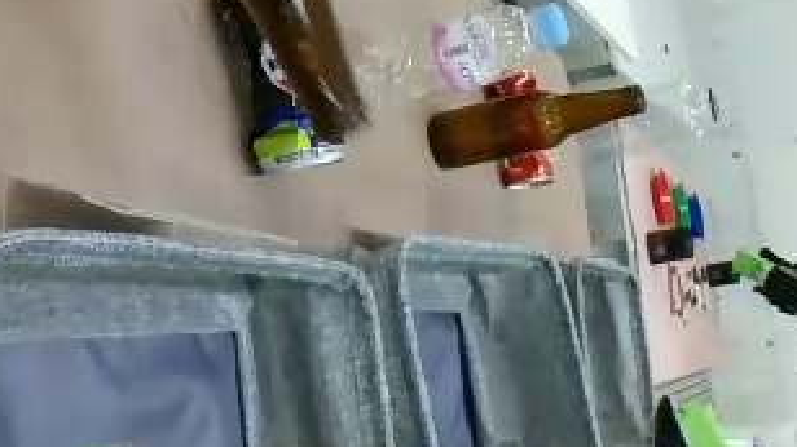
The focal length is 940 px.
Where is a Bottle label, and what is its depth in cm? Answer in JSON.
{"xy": [467, 45], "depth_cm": 68.4}
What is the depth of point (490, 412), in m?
0.799
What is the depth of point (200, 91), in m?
0.556
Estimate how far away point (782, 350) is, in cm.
305.7
